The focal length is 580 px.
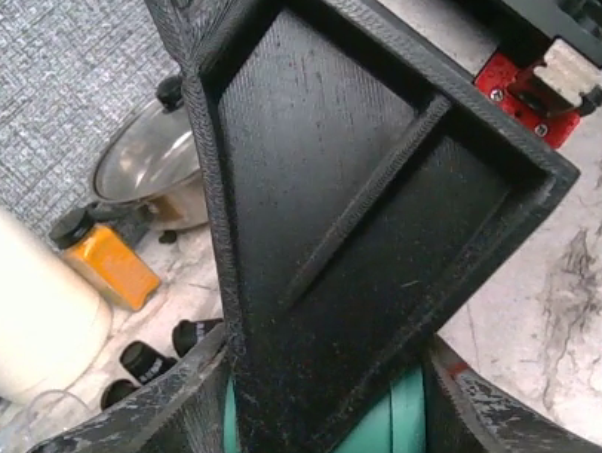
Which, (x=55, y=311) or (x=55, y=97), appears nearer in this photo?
(x=55, y=311)

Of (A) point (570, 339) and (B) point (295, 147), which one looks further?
(A) point (570, 339)

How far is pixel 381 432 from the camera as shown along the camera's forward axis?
119 mm

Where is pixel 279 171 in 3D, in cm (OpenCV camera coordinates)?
(-0.4, -1.0, 10.9)

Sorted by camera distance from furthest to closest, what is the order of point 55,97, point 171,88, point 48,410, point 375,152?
point 55,97, point 171,88, point 48,410, point 375,152

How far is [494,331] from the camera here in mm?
359

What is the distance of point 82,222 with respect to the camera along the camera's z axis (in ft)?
1.783

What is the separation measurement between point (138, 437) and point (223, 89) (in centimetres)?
6.1

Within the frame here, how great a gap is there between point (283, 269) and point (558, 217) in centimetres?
34.5

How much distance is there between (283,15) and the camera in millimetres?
105

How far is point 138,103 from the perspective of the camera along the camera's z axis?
0.780 m

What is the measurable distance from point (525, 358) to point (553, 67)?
27.9 cm

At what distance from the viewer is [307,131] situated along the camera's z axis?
4.21 inches

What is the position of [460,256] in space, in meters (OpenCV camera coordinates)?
(0.029, 0.005, 0.105)

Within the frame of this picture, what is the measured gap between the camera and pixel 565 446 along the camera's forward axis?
72mm

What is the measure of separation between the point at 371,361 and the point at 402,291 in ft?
0.050

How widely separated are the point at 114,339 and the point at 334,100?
51.9cm

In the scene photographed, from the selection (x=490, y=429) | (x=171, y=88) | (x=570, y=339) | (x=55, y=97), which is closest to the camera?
(x=490, y=429)

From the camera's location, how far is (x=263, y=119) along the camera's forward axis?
0.108 metres

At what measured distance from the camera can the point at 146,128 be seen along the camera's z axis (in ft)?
2.356

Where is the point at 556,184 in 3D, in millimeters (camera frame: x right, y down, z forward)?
(42, -7, 93)

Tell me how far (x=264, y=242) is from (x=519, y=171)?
4.8 centimetres

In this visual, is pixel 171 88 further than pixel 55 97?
No
